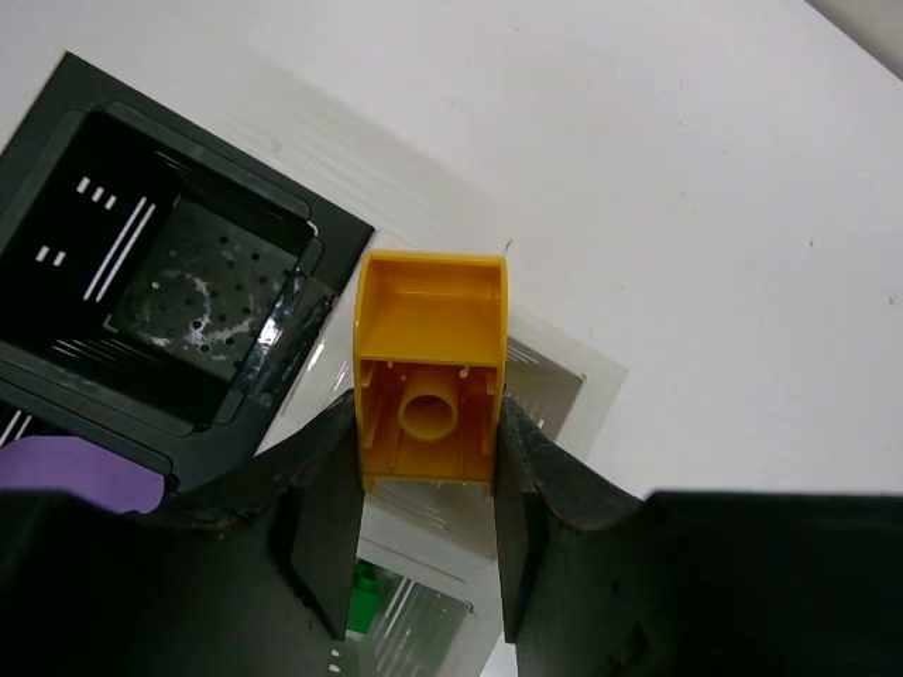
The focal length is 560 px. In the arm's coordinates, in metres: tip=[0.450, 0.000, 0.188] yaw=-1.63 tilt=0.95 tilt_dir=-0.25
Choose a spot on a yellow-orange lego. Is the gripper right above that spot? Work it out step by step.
Yellow-orange lego: pixel (428, 364)
Where the gripper would land: (428, 405)
Gap right in the image ≈ -0.004 m
Gap up in the image ≈ 0.012 m
Image right, in the arm's axes = (cos(yaw), sin(yaw)) = (cos(-1.63), sin(-1.63)) = (-0.059, -0.998)
Image up, in the arm's axes = (-sin(yaw), cos(yaw)) = (0.998, -0.059)
Move = gap right × image right + gap up × image up = -0.004 × (-0.059, -0.998) + 0.012 × (0.998, -0.059) = (0.012, 0.003) m
Goal = tip + move = (0.450, 0.000) + (0.012, 0.003) = (0.462, 0.003) m
Distance to move = √(0.012² + 0.003²) = 0.012 m
Lined up (within 0.02 m)? 0.012 < 0.02, so yes
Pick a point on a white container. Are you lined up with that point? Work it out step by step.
White container: pixel (567, 378)
Where the gripper would land: (428, 405)
Gap right in the image ≈ 0.064 m
Gap up in the image ≈ 0.007 m
Image right, in the arm's axes = (cos(yaw), sin(yaw)) = (cos(-1.63), sin(-1.63)) = (-0.059, -0.998)
Image up, in the arm's axes = (-sin(yaw), cos(yaw)) = (0.998, -0.059)
Move = gap right × image right + gap up × image up = 0.064 × (-0.059, -0.998) + 0.007 × (0.998, -0.059) = (0.003, -0.064) m
Goal = tip + move = (0.450, 0.000) + (0.003, -0.064) = (0.453, -0.064) m
Distance to move = √(0.003² + (-0.064)²) = 0.064 m
Lined up (within 0.02 m)? 0.064 ≥ 0.02, so no
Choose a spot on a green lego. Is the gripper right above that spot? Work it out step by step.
Green lego: pixel (367, 593)
Where the gripper would land: (428, 405)
Gap right in the image ≈ -0.002 m
Gap up in the image ≈ -0.096 m
Image right, in the arm's axes = (cos(yaw), sin(yaw)) = (cos(-1.63), sin(-1.63)) = (-0.059, -0.998)
Image up, in the arm's axes = (-sin(yaw), cos(yaw)) = (0.998, -0.059)
Move = gap right × image right + gap up × image up = -0.002 × (-0.059, -0.998) + (-0.096) × (0.998, -0.059) = (-0.096, 0.008) m
Goal = tip + move = (0.450, 0.000) + (-0.096, 0.008) = (0.354, 0.008) m
Distance to move = √((-0.096)² + 0.008²) = 0.096 m
Lined up (within 0.02 m)? 0.096 ≥ 0.02, so no
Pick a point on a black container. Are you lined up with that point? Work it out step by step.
Black container: pixel (155, 268)
Where the gripper would land: (428, 405)
Gap right in the image ≈ -0.104 m
Gap up in the image ≈ 0.057 m
Image right, in the arm's axes = (cos(yaw), sin(yaw)) = (cos(-1.63), sin(-1.63)) = (-0.059, -0.998)
Image up, in the arm's axes = (-sin(yaw), cos(yaw)) = (0.998, -0.059)
Move = gap right × image right + gap up × image up = -0.104 × (-0.059, -0.998) + 0.057 × (0.998, -0.059) = (0.063, 0.100) m
Goal = tip + move = (0.450, 0.000) + (0.063, 0.100) = (0.513, 0.100) m
Distance to move = √(0.063² + 0.100²) = 0.118 m
Lined up (within 0.02 m)? 0.118 ≥ 0.02, so no
